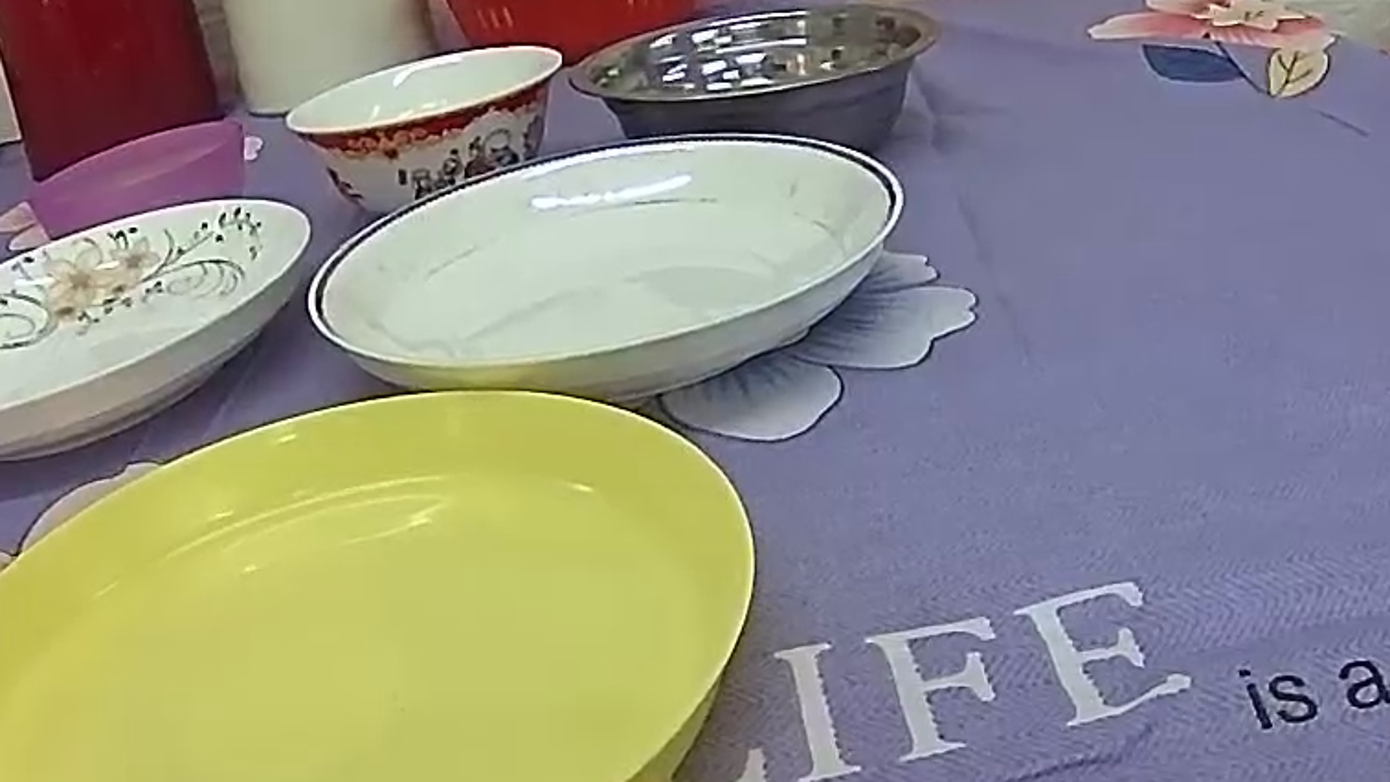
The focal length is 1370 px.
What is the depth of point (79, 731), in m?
0.262
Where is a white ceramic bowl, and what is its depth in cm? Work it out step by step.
Location: (443, 122)
Edge pixels: (325, 162), (549, 82)
Apparent span = sqrt((549 - 325)**2 + (162 - 82)**2) = 238 px
Physical span ~ 8.9 cm
Distance = focal length * physical span / apparent span = 1370 * 8.9 / 238 = 51.2 cm
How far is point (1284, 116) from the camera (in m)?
0.486
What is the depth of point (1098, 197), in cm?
43.5
